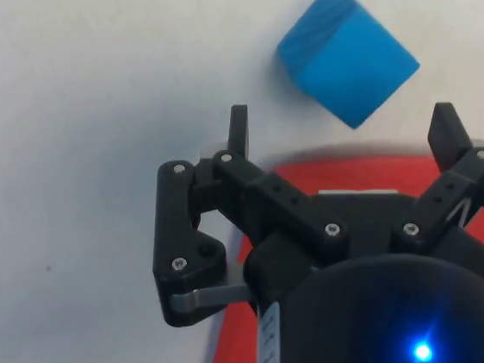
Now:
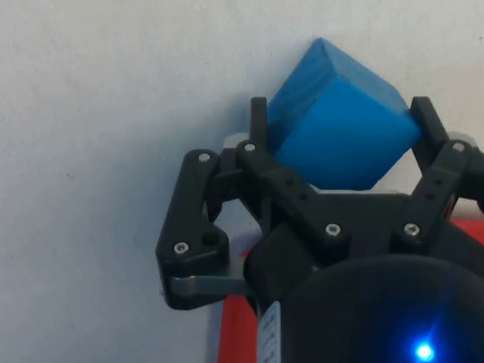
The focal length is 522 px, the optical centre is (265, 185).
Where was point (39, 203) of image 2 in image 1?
[99, 105]
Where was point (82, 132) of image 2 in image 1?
[146, 43]
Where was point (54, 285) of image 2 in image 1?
[101, 184]
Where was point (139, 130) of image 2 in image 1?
[196, 48]
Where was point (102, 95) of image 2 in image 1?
[168, 11]
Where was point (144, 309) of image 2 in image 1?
hidden
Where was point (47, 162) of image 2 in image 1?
[112, 68]
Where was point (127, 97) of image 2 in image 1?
[189, 16]
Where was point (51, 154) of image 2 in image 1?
[117, 61]
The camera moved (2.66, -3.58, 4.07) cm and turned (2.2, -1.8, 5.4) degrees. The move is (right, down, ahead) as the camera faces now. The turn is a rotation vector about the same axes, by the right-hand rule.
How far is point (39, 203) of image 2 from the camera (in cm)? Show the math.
In image 1: (99, 105)
Lens distortion: small
With the camera's turn undone = (99, 105) rotated by (-2.2, 1.8, -5.4) degrees = (112, 141)
Shift in x = 112 - 39 = 73 px
Pixels from centre = 112 - 265 = -153 px
Depth = (focal length * move right - pixels from centre * move ahead) / shift = (522 * 2.66 - (-153) * 4.07) / 73 = (1388.52 - (-622.71)) / 73 = 2011.23 / 73 = 27.6 cm
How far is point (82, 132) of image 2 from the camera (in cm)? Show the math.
In image 1: (146, 43)
Lens distortion: small
With the camera's turn undone = (146, 43) rotated by (-2.2, 1.8, -5.4) degrees = (152, 76)
Shift in x = 152 - 82 = 70 px
Pixels from centre = 152 - 265 = -113 px
Depth = (focal length * move right - pixels from centre * move ahead) / shift = (522 * 2.66 - (-113) * 4.07) / 70 = (1388.52 - (-459.91)) / 70 = 1848.43 / 70 = 26.4 cm
